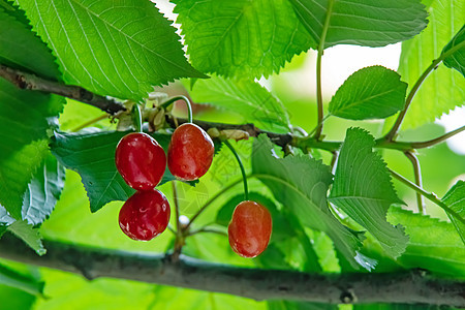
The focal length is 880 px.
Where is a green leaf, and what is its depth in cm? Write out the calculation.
Pixel: (304, 193)
Edges: (255, 140), (369, 267)
Apparent span = √((369 - 255)² + (267 - 140)²) = 171 px
Actual span ≈ 6.6 cm
Depth = focal length × actual span / apparent span = 880 × 6.6 / 171 = 34.0 cm
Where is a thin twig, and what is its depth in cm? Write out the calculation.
Pixel: (417, 179)
Edges: (411, 152), (423, 213)
Apparent span = √((423 - 411)² + (213 - 152)²) = 62 px
Actual span ≈ 2.5 cm
Depth = focal length × actual span / apparent span = 880 × 2.5 / 62 = 35.5 cm
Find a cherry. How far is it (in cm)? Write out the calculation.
Pixel: (249, 228)
Edges: (246, 256), (253, 202)
Apparent span = √((253 - 246)² + (256 - 202)²) = 54 px
Actual span ≈ 2.0 cm
Depth = focal length × actual span / apparent span = 880 × 2.0 / 54 = 32.6 cm
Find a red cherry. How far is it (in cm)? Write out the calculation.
Pixel: (141, 160)
Edges: (129, 133), (151, 188)
Apparent span = √((151 - 129)² + (188 - 133)²) = 59 px
Actual span ≈ 2.0 cm
Depth = focal length × actual span / apparent span = 880 × 2.0 / 59 = 29.8 cm
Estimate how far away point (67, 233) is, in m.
0.468
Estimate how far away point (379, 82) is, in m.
0.342
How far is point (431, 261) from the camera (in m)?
0.369
